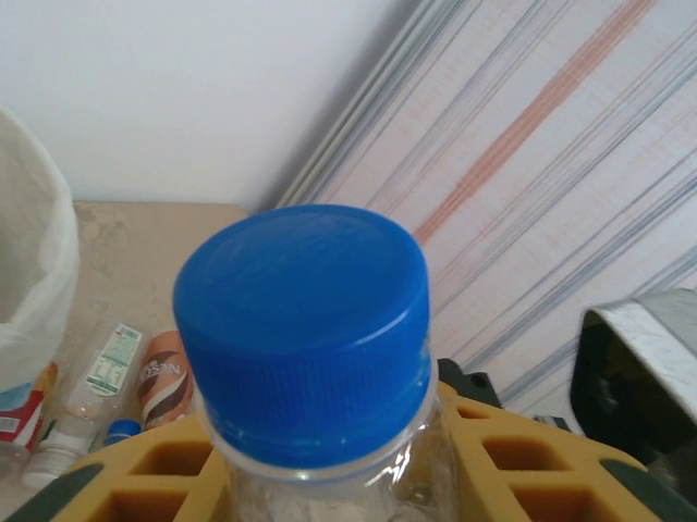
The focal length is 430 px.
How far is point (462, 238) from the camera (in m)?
0.733
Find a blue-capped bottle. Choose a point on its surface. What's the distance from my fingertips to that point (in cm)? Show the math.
Where the fingertips would meet: at (347, 412), depth: about 9.4 cm
Blue-capped bottle: at (301, 303), depth: about 5.5 cm
Ahead = object depth - fingertip depth = 5.5 - 9.4 = -3.9 cm
Right of the fingertips: about -0.6 cm
Down from the fingertips: about -2.8 cm
Distance = sqrt(ahead^2 + right^2 + down^2) = sqrt((-3.9)^2 + (-0.6)^2 + (-2.8)^2) = 4.8 cm
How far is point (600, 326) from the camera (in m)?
0.095
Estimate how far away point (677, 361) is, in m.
0.081
